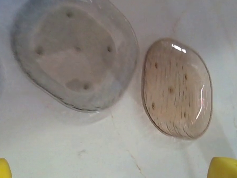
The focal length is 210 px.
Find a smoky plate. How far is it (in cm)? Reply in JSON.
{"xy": [76, 43], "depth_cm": 25.2}
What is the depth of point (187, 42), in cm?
36.1
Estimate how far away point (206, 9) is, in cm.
40.9
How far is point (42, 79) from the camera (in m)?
0.224
